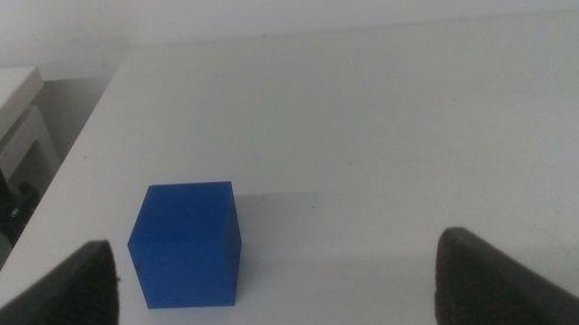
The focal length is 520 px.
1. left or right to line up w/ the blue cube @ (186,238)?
Left, as far as I can tell.
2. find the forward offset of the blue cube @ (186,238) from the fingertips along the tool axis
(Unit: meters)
About 0.118 m along the axis.
